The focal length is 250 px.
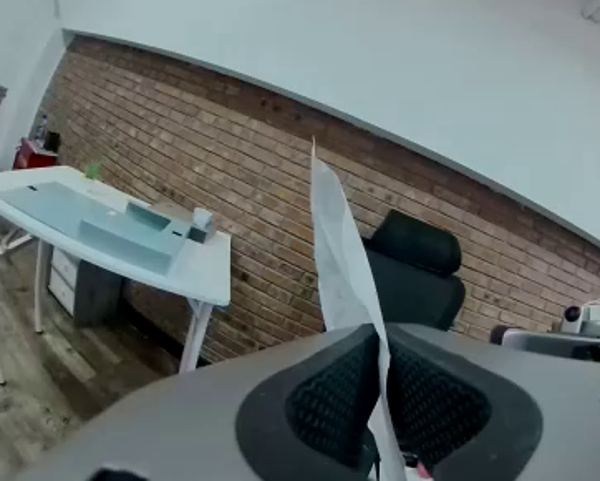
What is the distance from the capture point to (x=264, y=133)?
3.641 ft

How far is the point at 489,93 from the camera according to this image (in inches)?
27.02

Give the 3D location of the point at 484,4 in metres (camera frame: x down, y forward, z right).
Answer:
(-1.041, 0.596, 0.742)

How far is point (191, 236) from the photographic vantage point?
3.019ft

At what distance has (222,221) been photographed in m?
1.184

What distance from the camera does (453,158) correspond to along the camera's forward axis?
2.568 feet

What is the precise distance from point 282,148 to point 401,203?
58.2 centimetres

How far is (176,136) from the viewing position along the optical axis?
123.1 cm

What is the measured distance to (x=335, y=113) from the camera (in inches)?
36.43

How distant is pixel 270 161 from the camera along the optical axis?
1.109 meters

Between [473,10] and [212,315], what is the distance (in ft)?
6.077

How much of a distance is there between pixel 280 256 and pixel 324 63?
83.3cm

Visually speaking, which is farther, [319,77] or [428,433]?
[319,77]

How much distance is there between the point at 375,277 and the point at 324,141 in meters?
0.623

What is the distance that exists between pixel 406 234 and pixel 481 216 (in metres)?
0.433

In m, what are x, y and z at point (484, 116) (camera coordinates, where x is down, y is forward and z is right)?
(-0.476, 0.713, 0.697)

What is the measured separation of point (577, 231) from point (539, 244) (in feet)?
0.631

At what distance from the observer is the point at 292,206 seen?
3.597 feet

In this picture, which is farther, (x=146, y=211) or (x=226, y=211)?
(x=226, y=211)

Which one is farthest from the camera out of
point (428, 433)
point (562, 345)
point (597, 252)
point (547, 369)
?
point (597, 252)

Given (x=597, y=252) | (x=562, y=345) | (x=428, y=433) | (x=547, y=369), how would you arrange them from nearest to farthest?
(x=547, y=369)
(x=428, y=433)
(x=562, y=345)
(x=597, y=252)

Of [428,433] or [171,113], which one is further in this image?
[171,113]

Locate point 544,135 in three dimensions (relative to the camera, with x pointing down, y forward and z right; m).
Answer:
(-0.412, 0.638, 0.970)
